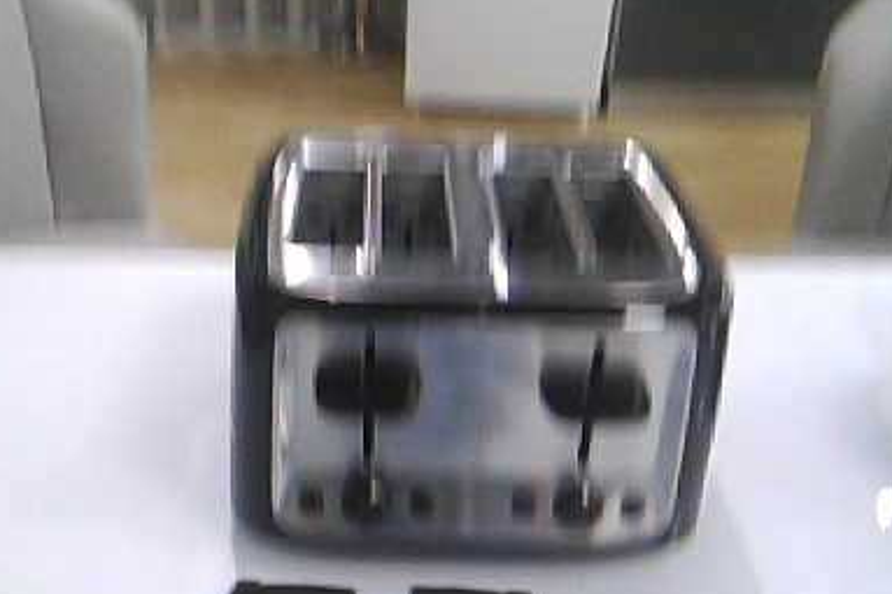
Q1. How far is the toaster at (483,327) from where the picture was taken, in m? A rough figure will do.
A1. The camera is 0.56 metres from the toaster at (483,327).

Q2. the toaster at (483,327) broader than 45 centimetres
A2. No.

